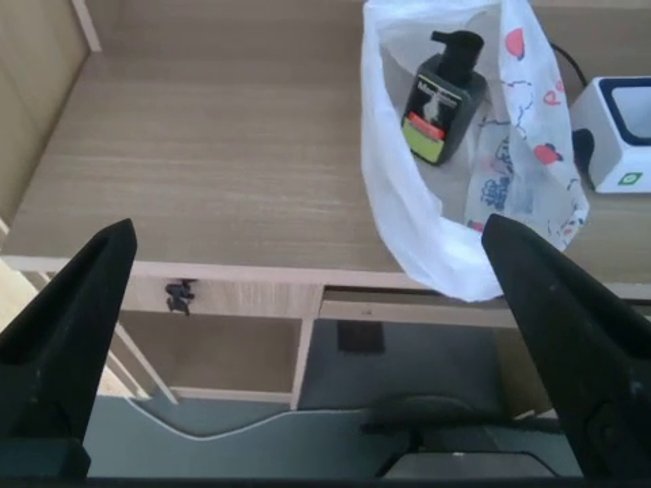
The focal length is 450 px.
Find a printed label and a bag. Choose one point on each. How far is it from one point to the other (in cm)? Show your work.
Printed label: pixel (433, 103), depth ≈ 44.2 cm
Bag: pixel (507, 176), depth ≈ 46.9 cm
Difference in the image plane ≈ 11.1 cm
Depth difference = 46.9 − 44.2 = 2.7 cm
Total distance = √(difference in the image plane² + depth difference²) = √(11.1² + 2.7²) = 11.4 cm
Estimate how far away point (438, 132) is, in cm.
45.6
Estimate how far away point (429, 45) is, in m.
0.515
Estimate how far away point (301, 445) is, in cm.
101.1
